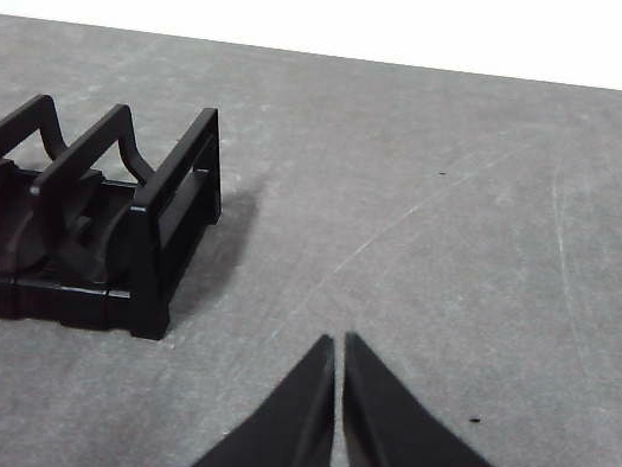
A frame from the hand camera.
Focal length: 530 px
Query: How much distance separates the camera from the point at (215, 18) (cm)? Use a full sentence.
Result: The estimated depth of the point at (215, 18) from the camera is 68.6 centimetres.
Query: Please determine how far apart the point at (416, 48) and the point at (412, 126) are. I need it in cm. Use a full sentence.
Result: The direct distance between the point at (416, 48) and the point at (412, 126) works out to 20.2 centimetres.
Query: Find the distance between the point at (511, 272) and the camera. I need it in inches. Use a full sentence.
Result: Seen from the camera, the point at (511, 272) lies at a depth of 13.5 inches.
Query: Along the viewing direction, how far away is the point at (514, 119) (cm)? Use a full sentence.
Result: From where the picture was taken, the point at (514, 119) is about 56.5 centimetres away.
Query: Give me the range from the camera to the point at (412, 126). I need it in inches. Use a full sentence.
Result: The z-distance from the camera to the point at (412, 126) is 20.8 inches.
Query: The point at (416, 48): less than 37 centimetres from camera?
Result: no
